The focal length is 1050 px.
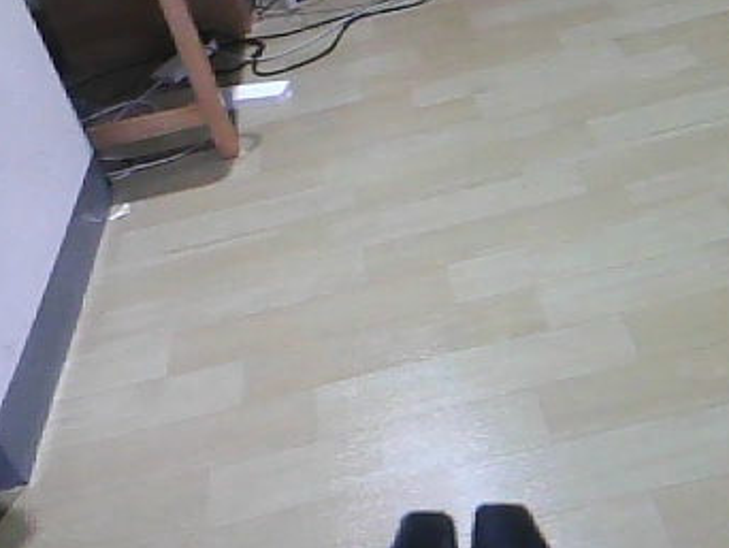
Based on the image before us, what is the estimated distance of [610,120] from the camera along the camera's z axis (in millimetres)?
2072

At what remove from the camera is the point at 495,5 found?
8.999 ft

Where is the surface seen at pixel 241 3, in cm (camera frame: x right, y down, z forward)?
(-33.4, -74.8, 300.3)

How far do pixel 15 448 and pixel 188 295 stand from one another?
0.440 m

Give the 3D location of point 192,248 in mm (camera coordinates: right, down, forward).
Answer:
(-325, -48, 2056)

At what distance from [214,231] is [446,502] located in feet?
3.083

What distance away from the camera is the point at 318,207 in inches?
81.37

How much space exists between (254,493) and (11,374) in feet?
1.476

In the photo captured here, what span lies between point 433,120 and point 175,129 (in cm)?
55.2

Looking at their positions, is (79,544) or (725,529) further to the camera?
(79,544)

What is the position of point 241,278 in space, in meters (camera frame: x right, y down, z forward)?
(-0.218, 0.009, 1.919)

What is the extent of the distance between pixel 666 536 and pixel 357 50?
1792 mm

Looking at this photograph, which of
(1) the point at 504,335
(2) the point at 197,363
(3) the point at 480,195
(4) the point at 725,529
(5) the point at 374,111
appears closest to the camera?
(4) the point at 725,529

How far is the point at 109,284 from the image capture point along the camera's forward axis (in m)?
2.021

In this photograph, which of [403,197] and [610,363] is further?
[403,197]

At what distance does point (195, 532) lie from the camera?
1.408 meters

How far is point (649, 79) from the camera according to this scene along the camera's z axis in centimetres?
217.8

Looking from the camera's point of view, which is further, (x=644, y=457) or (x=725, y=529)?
(x=644, y=457)

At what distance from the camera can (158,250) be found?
2.082 meters

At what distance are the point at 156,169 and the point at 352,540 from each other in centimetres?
130.2

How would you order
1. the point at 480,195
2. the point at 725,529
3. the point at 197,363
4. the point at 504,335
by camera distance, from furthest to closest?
the point at 480,195 > the point at 197,363 > the point at 504,335 > the point at 725,529

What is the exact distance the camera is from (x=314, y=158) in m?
2.255

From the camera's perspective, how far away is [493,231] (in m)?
1.840
